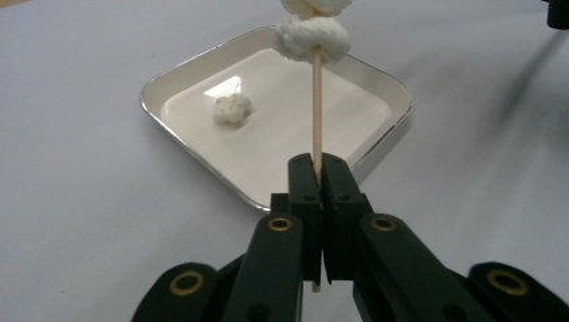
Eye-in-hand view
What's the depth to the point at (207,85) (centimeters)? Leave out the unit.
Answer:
23.0
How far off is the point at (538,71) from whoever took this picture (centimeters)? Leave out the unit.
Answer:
27.0
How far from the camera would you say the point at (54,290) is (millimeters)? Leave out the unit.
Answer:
134
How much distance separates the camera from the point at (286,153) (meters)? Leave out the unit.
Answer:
0.190
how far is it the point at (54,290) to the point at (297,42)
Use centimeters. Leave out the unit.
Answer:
15.5
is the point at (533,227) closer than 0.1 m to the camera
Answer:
No.
